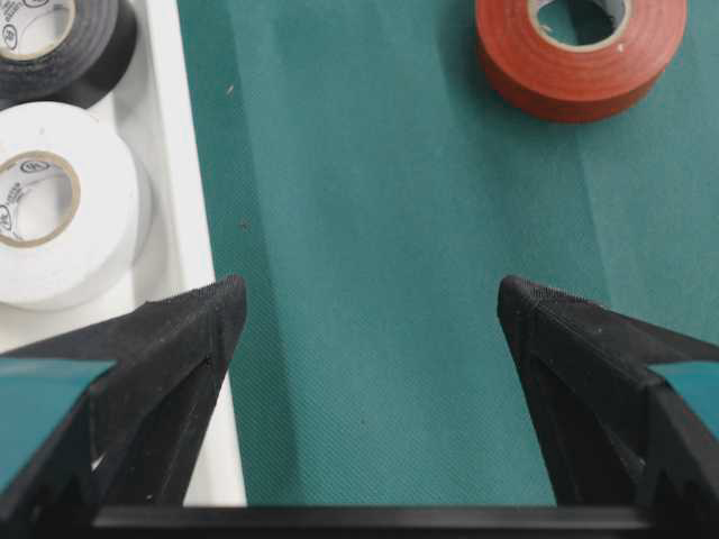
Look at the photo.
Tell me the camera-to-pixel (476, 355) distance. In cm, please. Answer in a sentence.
In camera coordinates, pixel (476, 355) has a depth of 24.8 centimetres.

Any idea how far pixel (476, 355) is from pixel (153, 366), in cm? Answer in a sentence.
Pixel (153, 366) lies at a distance from pixel (476, 355) of about 15.3 centimetres.

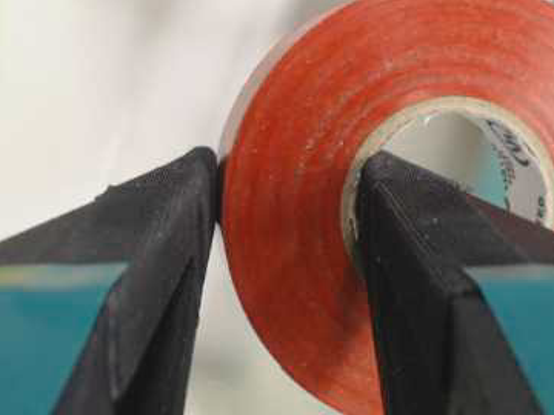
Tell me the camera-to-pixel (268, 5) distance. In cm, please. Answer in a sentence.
In camera coordinates, pixel (268, 5) has a depth of 21.7 centimetres.

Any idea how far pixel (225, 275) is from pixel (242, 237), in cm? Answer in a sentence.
Pixel (242, 237) lies at a distance from pixel (225, 275) of about 9.6 centimetres.

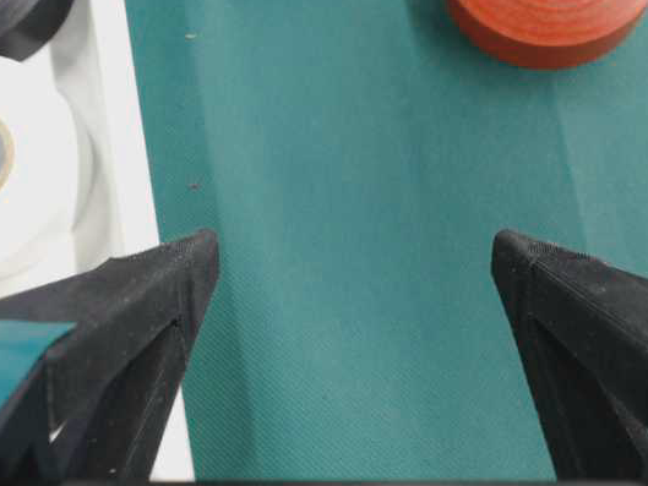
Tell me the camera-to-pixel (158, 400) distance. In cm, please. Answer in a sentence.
In camera coordinates, pixel (158, 400) has a depth of 13.8 centimetres.

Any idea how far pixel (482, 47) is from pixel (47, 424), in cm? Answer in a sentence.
Pixel (47, 424) lies at a distance from pixel (482, 47) of about 20.9 centimetres.

